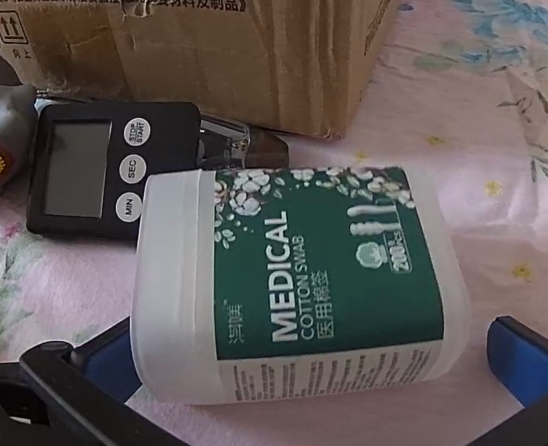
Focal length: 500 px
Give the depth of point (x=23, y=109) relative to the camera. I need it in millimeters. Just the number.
173
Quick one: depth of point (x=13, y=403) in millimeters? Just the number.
81
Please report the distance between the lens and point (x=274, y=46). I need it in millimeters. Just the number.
169
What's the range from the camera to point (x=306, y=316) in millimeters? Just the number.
115
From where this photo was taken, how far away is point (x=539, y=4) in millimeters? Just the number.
275
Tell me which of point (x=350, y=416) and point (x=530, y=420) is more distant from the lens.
point (x=350, y=416)
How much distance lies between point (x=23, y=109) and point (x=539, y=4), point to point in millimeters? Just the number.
306
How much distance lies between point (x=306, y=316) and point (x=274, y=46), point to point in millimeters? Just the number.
100
